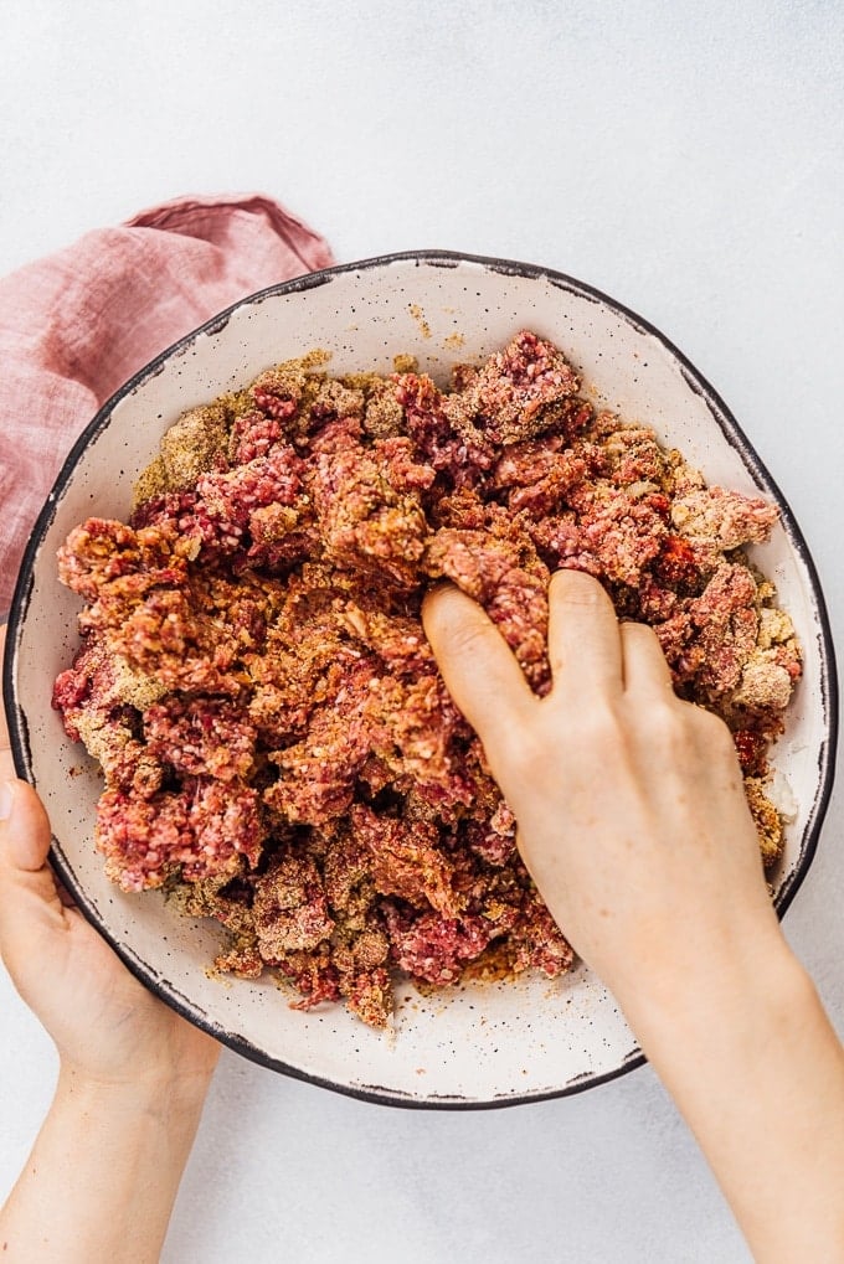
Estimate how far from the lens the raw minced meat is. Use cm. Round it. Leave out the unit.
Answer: 51
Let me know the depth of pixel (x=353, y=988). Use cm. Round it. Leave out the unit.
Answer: 56
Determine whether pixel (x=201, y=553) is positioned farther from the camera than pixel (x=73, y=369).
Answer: No.
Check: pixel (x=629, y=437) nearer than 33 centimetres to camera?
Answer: No.
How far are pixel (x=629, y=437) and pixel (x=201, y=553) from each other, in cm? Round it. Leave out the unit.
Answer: 16
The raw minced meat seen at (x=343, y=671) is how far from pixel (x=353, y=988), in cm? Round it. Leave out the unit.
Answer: 12
